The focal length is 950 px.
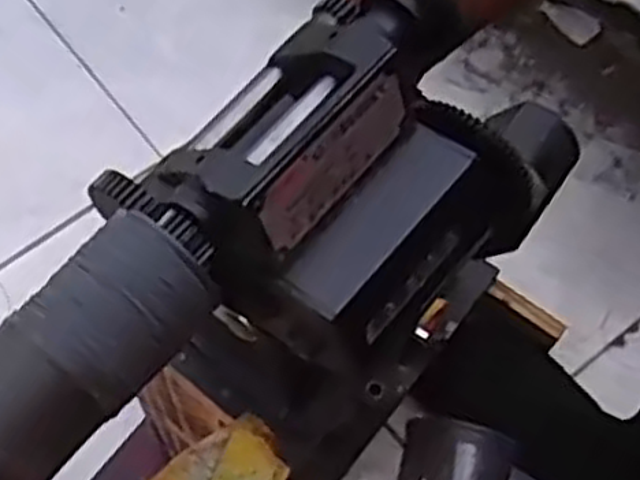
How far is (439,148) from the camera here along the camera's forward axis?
33.4 centimetres

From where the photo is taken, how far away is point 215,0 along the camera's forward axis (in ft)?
3.275

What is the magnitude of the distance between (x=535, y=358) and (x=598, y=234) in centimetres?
16.6

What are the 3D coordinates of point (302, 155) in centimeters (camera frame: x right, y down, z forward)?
(-0.6, -2.6, 29.7)

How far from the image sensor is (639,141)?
98.0 centimetres

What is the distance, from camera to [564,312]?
0.899m

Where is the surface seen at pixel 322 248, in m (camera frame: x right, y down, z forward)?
(0.000, 0.003, 0.316)

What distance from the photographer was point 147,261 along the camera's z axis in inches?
10.80

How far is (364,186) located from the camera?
32.7 cm

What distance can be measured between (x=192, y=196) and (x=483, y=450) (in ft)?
0.533

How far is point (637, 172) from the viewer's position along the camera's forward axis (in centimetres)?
97.1

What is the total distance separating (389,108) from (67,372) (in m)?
0.142

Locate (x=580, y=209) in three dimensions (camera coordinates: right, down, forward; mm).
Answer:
(248, -29, 946)

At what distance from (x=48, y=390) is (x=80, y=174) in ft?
2.187

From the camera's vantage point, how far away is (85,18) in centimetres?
98.2

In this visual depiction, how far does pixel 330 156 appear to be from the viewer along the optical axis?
308 mm

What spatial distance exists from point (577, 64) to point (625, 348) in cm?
29.7

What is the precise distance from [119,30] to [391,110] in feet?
2.338
